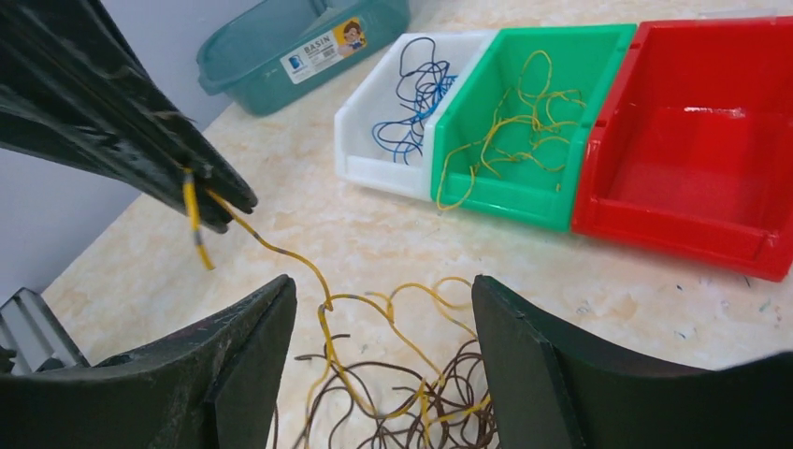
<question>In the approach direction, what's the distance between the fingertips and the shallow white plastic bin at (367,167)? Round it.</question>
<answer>~23 cm</answer>
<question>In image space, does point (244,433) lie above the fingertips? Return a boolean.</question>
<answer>False</answer>
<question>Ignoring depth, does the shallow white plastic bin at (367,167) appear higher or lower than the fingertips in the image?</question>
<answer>Higher</answer>
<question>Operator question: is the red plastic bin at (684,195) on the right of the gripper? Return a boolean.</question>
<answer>True</answer>
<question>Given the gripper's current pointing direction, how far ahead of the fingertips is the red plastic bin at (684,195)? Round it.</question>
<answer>~14 cm</answer>
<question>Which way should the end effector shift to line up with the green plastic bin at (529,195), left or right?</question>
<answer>Right</answer>
